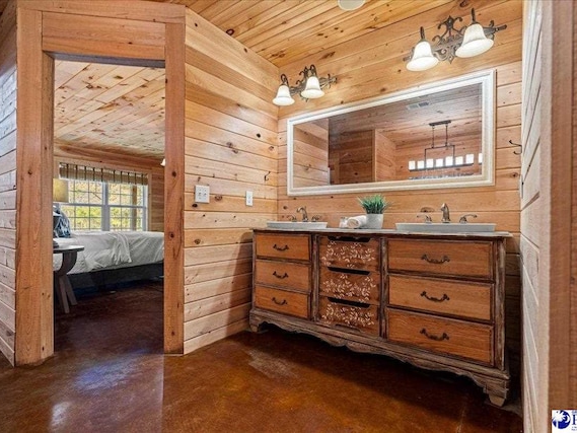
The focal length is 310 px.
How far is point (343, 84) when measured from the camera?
2.53 m

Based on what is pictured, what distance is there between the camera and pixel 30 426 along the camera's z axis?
4.51 feet

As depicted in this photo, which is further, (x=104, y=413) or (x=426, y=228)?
(x=426, y=228)

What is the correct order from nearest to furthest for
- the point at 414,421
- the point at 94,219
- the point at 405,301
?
the point at 414,421 < the point at 405,301 < the point at 94,219

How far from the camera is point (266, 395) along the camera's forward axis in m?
1.60

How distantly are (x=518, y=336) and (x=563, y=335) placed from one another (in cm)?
161

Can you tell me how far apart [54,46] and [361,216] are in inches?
88.1

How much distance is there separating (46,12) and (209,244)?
1756mm

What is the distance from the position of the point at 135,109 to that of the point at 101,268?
1994mm

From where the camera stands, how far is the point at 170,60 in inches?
81.6

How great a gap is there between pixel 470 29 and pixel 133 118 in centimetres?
410

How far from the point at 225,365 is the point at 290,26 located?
94.6 inches

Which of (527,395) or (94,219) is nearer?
(527,395)

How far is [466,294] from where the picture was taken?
60.2 inches

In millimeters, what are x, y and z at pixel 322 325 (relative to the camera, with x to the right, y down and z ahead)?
(230, 718, 2060)

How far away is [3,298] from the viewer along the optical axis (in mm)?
2112

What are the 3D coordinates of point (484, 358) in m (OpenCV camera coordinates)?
(0.95, 0.69, 1.49)

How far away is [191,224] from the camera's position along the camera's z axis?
215 cm

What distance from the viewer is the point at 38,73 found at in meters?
1.93

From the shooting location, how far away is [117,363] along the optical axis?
197 cm

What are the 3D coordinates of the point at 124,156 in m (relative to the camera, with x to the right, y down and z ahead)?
(-3.35, -1.22, 6.44)

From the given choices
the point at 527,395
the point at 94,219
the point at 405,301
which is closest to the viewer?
the point at 527,395

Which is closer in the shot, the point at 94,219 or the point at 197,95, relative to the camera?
the point at 197,95
